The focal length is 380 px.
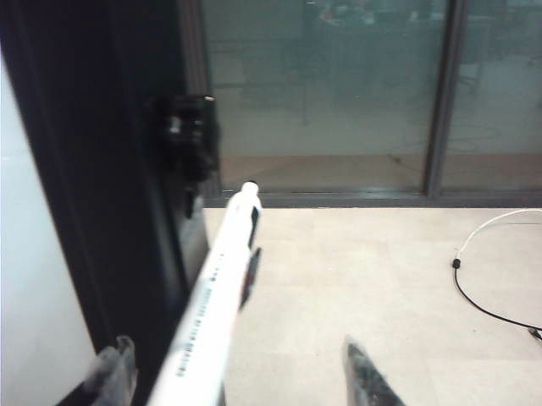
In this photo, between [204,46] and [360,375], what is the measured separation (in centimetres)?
159.5

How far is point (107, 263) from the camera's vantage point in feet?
0.322

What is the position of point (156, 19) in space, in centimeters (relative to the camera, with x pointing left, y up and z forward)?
(2.8, 4.2, 8.9)

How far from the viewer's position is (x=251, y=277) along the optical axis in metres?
0.125

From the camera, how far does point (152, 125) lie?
8.7 cm

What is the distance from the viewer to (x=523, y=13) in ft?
4.698

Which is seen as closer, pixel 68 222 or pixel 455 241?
pixel 68 222

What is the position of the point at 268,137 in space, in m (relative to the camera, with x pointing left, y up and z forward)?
(0.035, 0.286, 1.709)

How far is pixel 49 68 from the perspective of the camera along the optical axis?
0.076 meters

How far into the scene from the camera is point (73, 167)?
86 mm

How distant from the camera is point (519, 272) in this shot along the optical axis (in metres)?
1.453

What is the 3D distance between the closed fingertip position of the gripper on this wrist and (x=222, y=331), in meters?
0.008

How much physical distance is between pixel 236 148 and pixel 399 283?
2.943 feet

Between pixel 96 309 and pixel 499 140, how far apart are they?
74.50 inches

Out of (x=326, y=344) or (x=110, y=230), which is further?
(x=326, y=344)

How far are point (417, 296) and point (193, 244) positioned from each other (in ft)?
4.304

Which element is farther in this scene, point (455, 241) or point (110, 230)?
point (455, 241)

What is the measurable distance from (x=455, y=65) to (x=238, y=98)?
863 mm

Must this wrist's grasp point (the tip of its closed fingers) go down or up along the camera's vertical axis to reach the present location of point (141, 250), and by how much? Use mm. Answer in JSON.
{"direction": "up", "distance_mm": 25}

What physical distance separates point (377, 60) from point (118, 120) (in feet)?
5.266

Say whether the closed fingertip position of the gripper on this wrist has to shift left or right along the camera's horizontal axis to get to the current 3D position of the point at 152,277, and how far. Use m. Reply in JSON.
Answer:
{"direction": "left", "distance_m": 0.023}

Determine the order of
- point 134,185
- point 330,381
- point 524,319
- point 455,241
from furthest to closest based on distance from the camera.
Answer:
point 455,241, point 524,319, point 330,381, point 134,185

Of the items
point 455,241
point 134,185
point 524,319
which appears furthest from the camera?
point 455,241

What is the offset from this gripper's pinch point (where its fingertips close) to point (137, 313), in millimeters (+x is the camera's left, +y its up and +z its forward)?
(29, 7, 10)

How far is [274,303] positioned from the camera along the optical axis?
126.3 cm

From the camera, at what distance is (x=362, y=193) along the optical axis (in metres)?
1.800

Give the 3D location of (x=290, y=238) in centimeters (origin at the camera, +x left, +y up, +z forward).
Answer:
(-6.3, -15.5, 160.4)
